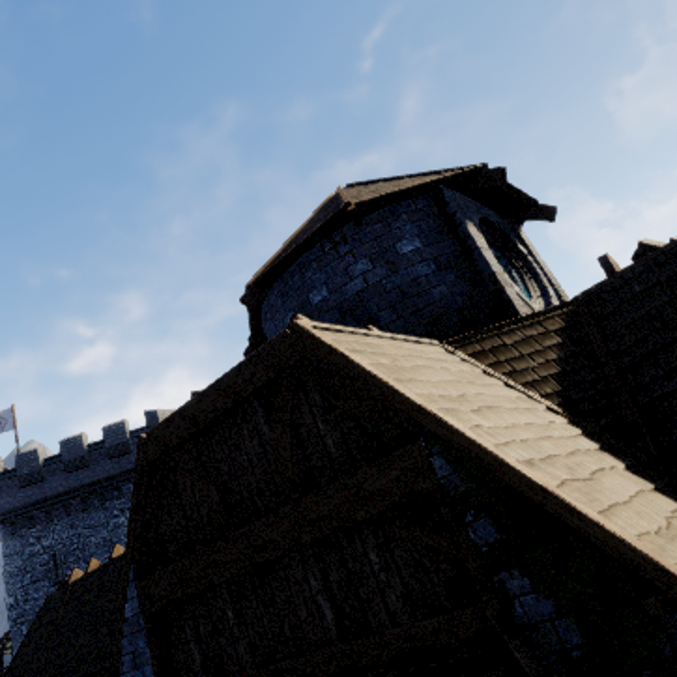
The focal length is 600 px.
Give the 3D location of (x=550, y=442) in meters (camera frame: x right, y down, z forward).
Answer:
(1.95, 0.95, 6.26)

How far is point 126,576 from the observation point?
760 cm

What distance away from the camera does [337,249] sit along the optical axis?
1023cm

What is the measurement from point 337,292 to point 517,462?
18.3 feet

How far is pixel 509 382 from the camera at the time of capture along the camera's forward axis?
26.5 ft

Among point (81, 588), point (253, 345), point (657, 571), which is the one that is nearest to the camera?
point (657, 571)

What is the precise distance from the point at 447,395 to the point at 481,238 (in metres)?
4.68

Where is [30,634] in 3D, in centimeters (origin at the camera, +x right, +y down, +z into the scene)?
(-874, 836, 1651)

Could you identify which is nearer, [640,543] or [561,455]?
[640,543]

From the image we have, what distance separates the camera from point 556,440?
6464mm

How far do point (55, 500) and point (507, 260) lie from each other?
95.8 feet

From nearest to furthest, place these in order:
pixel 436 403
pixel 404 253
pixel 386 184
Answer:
pixel 436 403 → pixel 404 253 → pixel 386 184

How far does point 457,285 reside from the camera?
31.8 ft

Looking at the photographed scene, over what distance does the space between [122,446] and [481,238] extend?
27.9 m

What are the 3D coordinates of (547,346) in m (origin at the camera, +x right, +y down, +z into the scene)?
(2.70, 0.06, 8.65)

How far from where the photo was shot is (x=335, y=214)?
9.90 m

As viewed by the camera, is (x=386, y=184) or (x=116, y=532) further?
(x=116, y=532)

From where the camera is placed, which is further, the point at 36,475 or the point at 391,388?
the point at 36,475

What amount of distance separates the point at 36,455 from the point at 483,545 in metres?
32.9

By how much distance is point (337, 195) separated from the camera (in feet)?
41.3

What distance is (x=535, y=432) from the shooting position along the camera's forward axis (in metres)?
6.27

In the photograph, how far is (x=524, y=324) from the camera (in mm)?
9010

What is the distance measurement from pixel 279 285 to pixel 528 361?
4521mm
